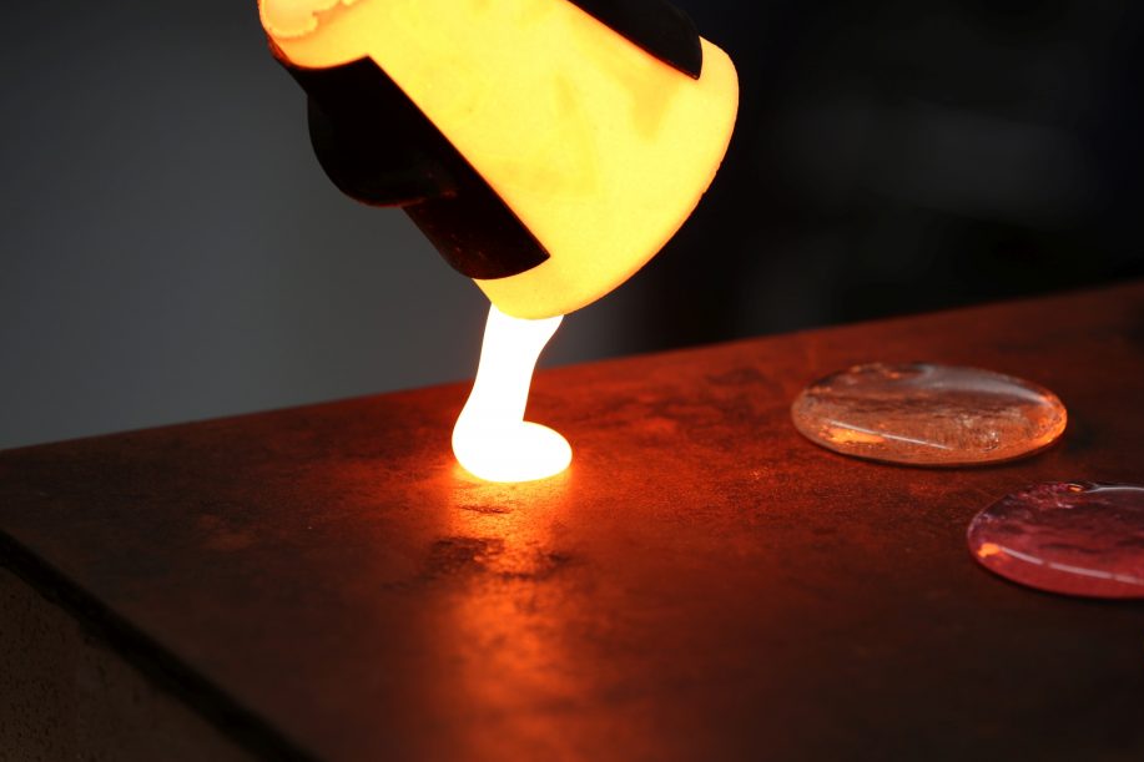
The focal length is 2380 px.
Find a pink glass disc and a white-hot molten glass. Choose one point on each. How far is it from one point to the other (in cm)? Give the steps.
Pink glass disc: pixel (1115, 540), depth ≈ 49.8 cm
White-hot molten glass: pixel (504, 407), depth ≈ 55.6 cm
Difference in the image plane ≈ 13.4 cm
Depth difference = 55.6 - 49.8 = 5.8 cm
Total distance = sqrt(difference in the image plane^2 + depth difference^2) = sqrt(13.4^2 + 5.8^2) = 14.6 cm
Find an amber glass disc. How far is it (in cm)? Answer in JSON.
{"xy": [928, 413], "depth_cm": 57.8}
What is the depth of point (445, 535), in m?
0.520
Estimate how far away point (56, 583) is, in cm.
50.1
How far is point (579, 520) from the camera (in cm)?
52.6
